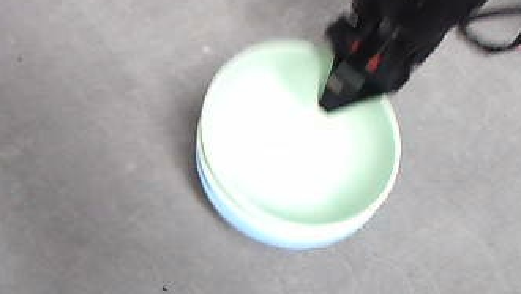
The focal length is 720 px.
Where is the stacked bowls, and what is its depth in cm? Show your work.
Pixel: (300, 141)
Endpoints: (210, 82), (373, 214)
Apparent span = sqrt((373 - 210)^2 + (214 - 82)^2) = 210 px
Actual span: about 14.3 cm
Distance = focal length * actual span / apparent span = 720 * 14.3 / 210 = 49.0 cm
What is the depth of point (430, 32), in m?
0.410
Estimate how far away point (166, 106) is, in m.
0.600
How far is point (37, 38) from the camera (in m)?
0.625
